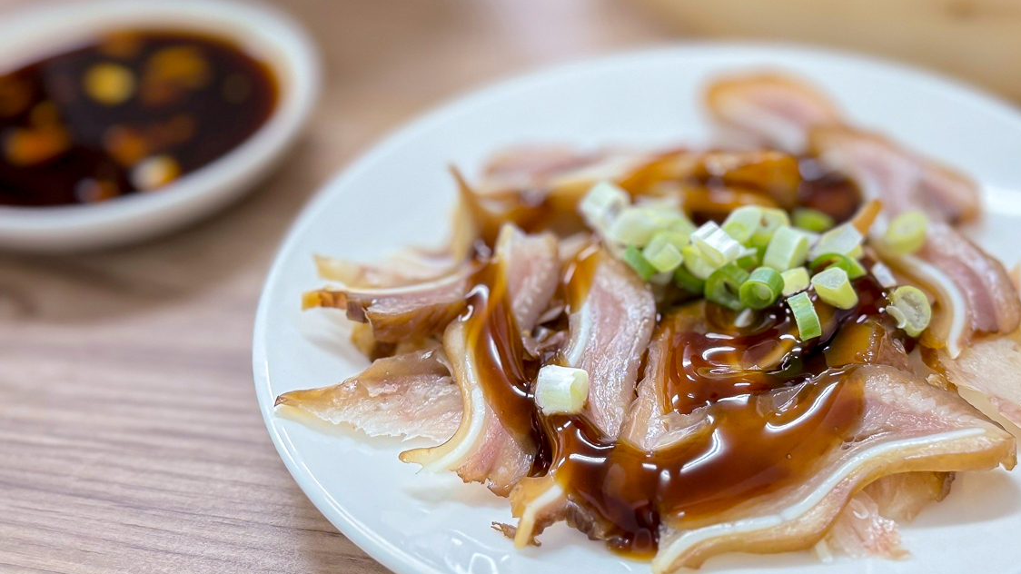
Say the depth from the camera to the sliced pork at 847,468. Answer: 27.2 centimetres.
